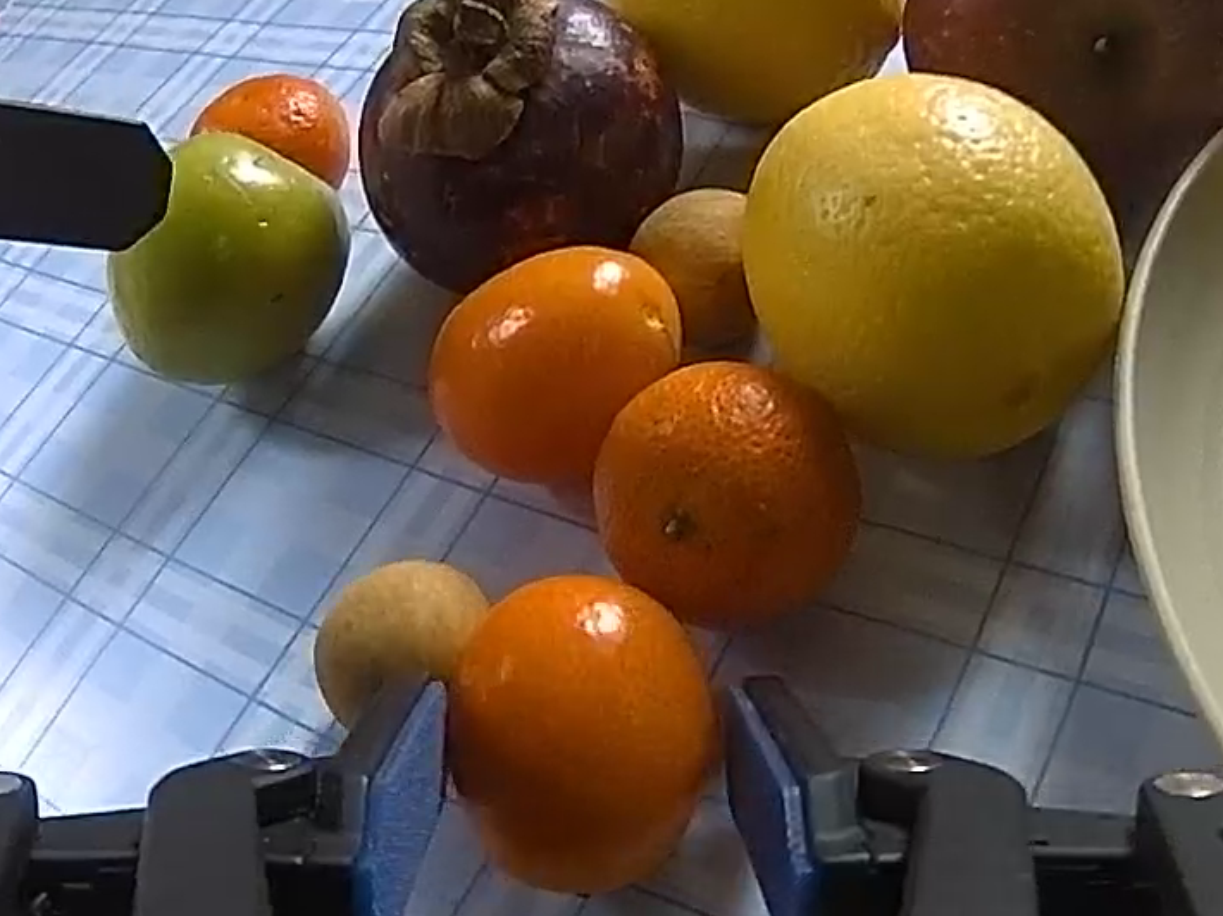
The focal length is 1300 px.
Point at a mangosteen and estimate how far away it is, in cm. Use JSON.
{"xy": [524, 133], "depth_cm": 21.8}
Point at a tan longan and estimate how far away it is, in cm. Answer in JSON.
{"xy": [398, 636], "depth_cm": 14.4}
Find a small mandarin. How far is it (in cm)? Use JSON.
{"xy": [584, 736], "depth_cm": 13.0}
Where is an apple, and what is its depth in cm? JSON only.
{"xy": [1087, 21], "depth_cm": 20.0}
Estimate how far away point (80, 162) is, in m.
0.155
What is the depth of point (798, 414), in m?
0.180
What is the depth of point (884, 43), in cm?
24.8
